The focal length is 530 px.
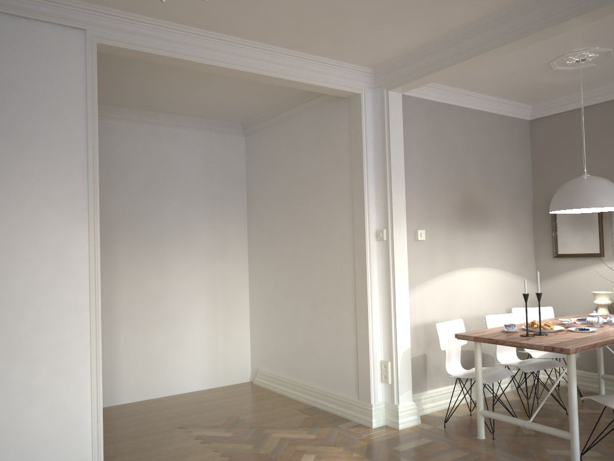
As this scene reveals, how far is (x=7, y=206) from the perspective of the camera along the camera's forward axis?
9.21 ft

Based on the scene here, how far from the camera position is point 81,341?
2.97m

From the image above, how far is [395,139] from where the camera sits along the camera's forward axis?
4216 mm

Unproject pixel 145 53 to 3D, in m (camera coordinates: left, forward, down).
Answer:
(1.00, 3.31, -1.09)

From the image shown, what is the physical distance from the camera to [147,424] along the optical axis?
4.34m

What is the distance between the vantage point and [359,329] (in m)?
4.25

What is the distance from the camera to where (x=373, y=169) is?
427 cm

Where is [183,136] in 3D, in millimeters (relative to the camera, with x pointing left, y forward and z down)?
(1263, 5478, -957)

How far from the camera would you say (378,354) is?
420 centimetres

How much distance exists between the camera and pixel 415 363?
4423mm

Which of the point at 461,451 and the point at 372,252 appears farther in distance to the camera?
the point at 372,252

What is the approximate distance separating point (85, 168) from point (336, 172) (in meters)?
2.12

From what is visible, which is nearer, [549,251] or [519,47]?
[519,47]

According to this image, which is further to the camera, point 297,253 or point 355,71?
point 297,253

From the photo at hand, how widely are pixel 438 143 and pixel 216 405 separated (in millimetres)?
3093

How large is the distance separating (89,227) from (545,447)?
128 inches

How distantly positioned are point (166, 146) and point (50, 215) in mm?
2558

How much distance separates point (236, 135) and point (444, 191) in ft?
7.76

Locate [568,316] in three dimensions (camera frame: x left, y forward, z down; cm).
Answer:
(-226, 459, 74)

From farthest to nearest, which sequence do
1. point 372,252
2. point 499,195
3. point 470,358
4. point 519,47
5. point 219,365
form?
point 219,365 → point 499,195 → point 470,358 → point 372,252 → point 519,47

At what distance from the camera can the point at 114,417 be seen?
4.57m

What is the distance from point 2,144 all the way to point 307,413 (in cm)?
307

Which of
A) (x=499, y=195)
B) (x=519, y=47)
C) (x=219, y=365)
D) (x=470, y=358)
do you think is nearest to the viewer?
(x=519, y=47)
